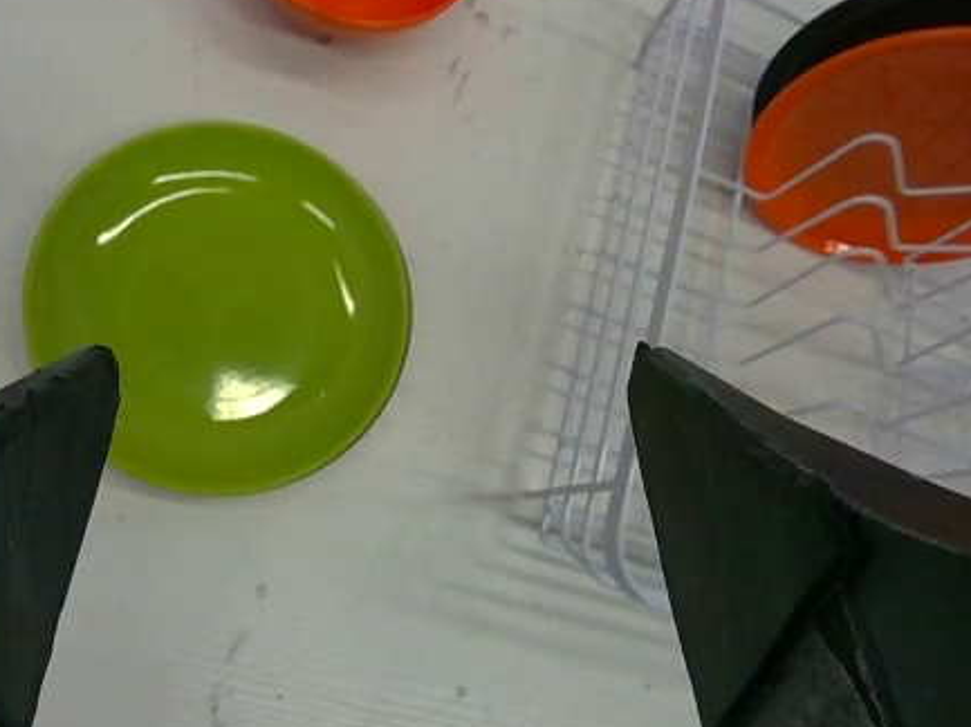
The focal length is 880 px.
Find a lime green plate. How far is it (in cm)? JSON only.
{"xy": [211, 252], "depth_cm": 36.5}
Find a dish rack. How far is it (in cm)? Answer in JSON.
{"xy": [965, 371], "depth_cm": 46.9}
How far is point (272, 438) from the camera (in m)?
0.35
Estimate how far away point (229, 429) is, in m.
0.35
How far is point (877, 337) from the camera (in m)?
0.46
